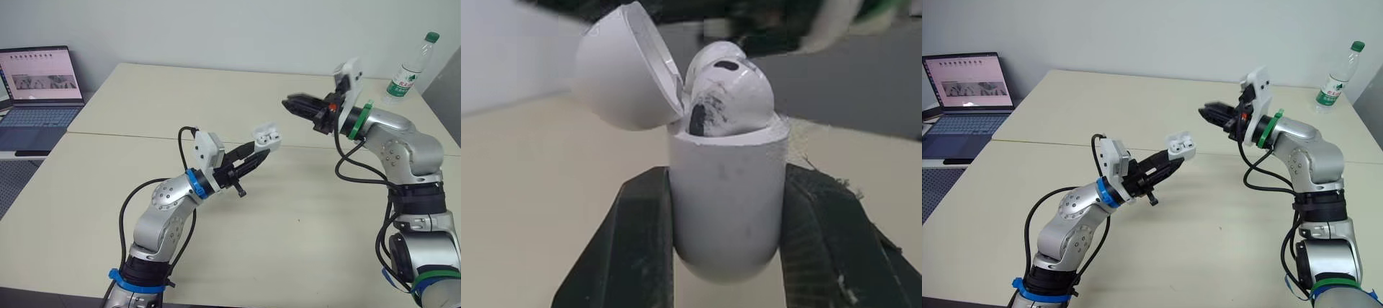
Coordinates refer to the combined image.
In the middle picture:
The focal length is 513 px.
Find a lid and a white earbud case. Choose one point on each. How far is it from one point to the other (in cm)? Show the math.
Lid: at (621, 72), depth ≈ 8.3 cm
White earbud case: at (723, 206), depth ≈ 8.2 cm
Difference across the image ≈ 2.7 cm
Depth difference = 8.3 - 8.2 = 0.1 cm
Total distance = √(difference across the image² + depth difference²) = √(2.7² + 0.1²) = 2.7 cm
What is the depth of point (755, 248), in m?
0.09
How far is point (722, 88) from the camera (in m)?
0.08
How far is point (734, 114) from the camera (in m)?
0.08
